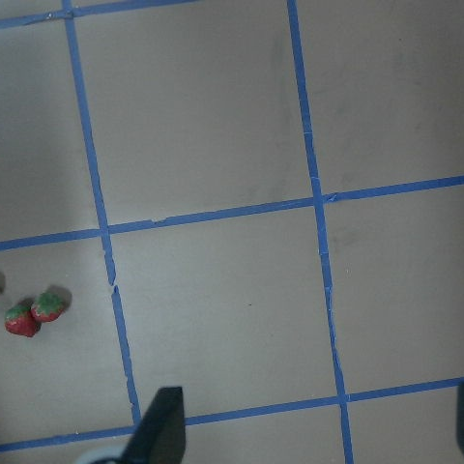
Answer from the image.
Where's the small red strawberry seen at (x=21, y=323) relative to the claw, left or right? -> Left
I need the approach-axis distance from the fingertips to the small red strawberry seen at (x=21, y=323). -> About 31.9 centimetres
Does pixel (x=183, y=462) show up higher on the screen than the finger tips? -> No
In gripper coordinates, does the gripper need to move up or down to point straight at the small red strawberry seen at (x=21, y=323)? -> Down
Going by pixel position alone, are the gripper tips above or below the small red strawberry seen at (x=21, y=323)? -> Below
